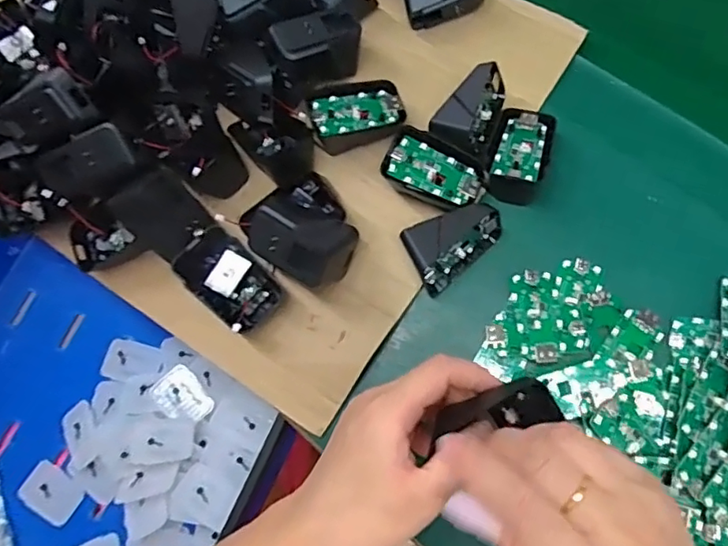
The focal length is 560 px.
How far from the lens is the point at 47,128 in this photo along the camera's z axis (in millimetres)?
433

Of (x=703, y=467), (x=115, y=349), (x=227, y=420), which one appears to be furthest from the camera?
(x=115, y=349)

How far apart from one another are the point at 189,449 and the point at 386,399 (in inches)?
17.62

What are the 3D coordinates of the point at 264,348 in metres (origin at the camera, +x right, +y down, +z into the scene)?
(-0.064, 0.051, 0.414)

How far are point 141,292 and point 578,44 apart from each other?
386 mm

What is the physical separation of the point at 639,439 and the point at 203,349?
305 millimetres

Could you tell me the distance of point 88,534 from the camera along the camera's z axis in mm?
698

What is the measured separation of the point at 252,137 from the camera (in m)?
0.46

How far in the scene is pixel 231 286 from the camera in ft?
1.35

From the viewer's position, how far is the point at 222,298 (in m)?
0.41

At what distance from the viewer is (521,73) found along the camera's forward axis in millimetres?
425

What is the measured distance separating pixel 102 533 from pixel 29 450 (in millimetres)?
130

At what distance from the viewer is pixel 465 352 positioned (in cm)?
38.2

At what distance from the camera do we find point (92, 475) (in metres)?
0.70

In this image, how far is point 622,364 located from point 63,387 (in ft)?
2.13

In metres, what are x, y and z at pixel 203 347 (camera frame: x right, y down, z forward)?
(-0.110, 0.052, 0.437)

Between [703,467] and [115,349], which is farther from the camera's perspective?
[115,349]

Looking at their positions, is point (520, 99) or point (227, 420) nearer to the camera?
point (520, 99)

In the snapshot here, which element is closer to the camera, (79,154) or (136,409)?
(79,154)

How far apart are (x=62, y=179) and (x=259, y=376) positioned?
19.2 centimetres

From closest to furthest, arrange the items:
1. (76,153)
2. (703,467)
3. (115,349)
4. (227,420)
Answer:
(703,467), (76,153), (227,420), (115,349)

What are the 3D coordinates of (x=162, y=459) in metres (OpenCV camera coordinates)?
(-0.207, 0.198, 0.668)

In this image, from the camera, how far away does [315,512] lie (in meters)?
0.27
